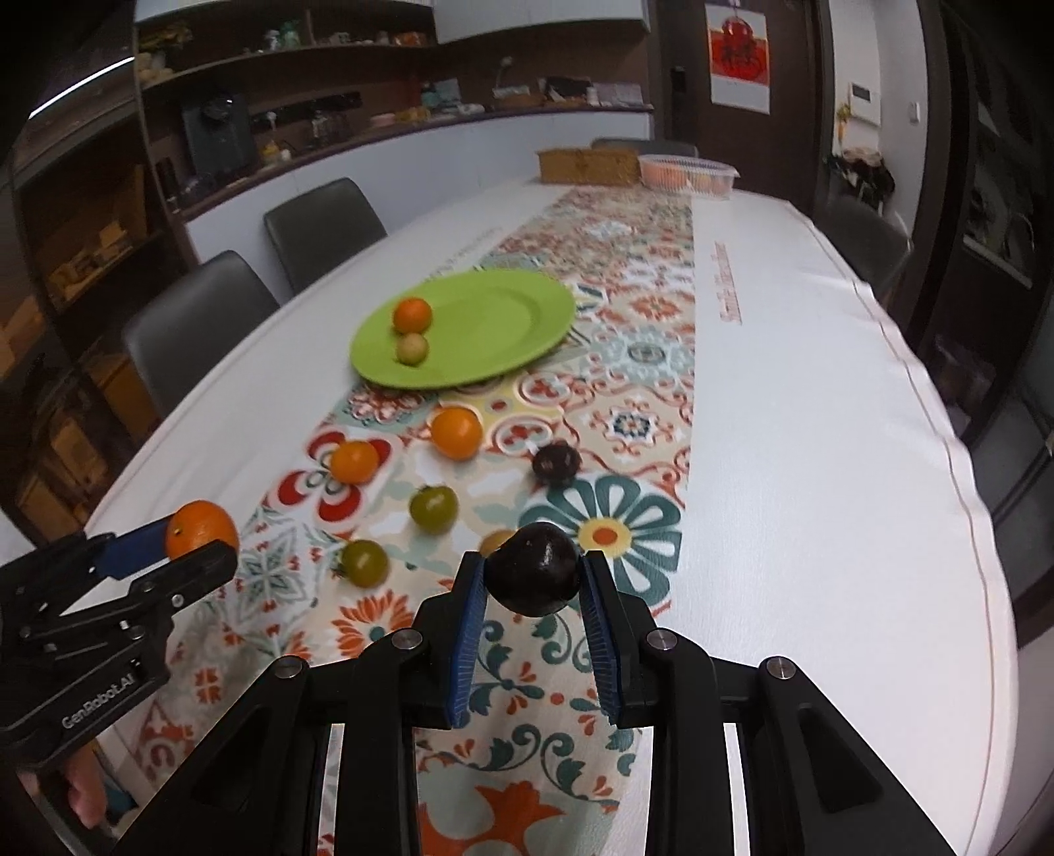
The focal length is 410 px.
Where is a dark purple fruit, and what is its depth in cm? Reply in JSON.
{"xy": [532, 575], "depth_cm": 10.6}
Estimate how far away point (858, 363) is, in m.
0.308
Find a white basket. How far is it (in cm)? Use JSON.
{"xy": [693, 176], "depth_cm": 75.4}
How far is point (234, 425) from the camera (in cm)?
33.4
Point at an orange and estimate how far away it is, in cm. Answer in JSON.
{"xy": [353, 465], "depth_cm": 24.8}
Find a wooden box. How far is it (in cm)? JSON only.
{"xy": [612, 168], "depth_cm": 82.3}
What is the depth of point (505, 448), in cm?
27.3
